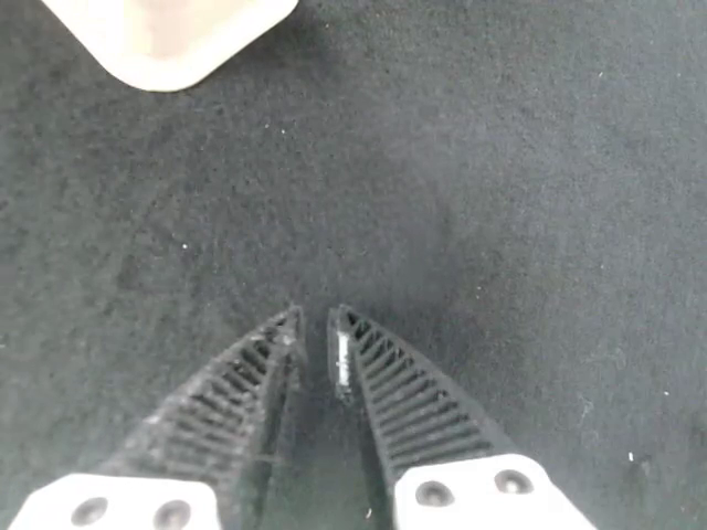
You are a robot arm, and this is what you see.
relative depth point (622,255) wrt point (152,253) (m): 0.061
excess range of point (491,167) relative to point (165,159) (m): 0.040
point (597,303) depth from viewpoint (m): 0.193
